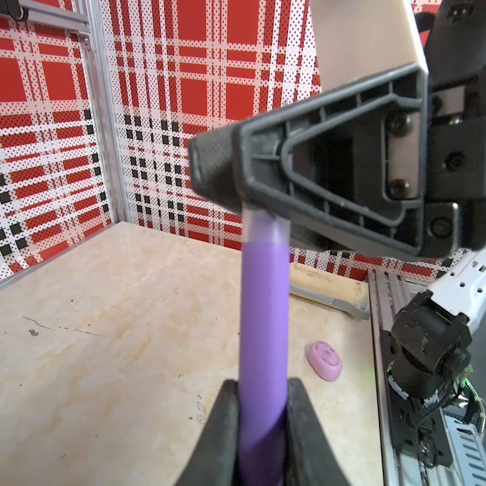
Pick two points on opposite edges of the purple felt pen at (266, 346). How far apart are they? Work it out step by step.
Actual size ≈ 1.2 cm
Edges: (240, 346), (287, 347)
Size in pixels = √((287 - 240)² + (347 - 346)²) = 47 px
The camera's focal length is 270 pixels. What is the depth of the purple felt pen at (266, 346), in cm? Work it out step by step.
Depth = focal length · actual size / size in pixels = 270 · 1.2 / 47 = 6.9 cm
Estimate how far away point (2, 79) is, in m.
0.506
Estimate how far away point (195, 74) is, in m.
0.624
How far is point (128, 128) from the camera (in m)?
0.729
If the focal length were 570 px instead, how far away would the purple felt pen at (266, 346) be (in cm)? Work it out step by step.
Depth = focal length · actual size / size in pixels = 570 · 1.2 / 47 = 14.6 cm
